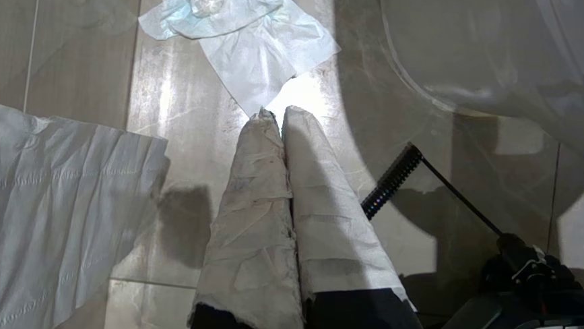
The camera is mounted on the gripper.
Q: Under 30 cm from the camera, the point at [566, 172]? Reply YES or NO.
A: NO
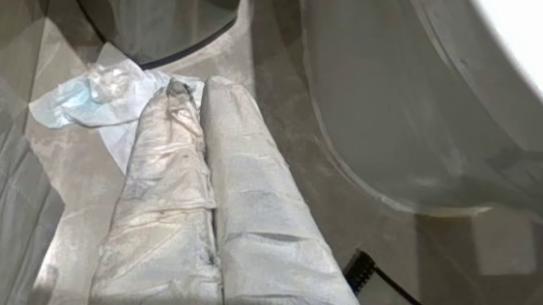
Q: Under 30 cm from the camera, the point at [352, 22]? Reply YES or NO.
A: NO
